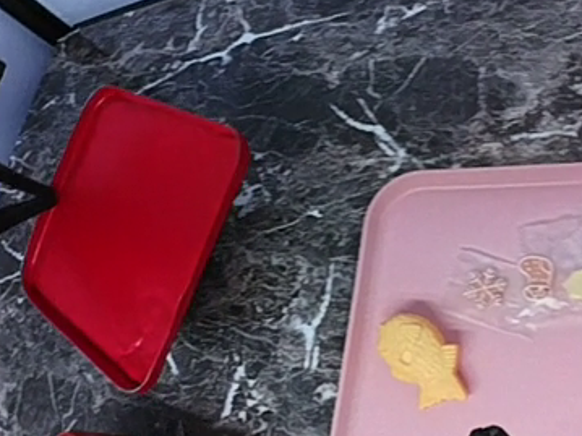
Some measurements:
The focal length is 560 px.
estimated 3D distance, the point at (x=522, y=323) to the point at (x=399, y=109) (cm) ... 17
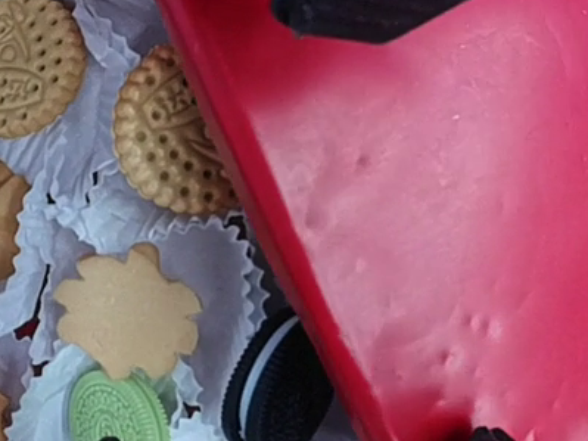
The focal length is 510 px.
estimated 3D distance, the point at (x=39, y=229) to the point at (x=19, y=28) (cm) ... 6
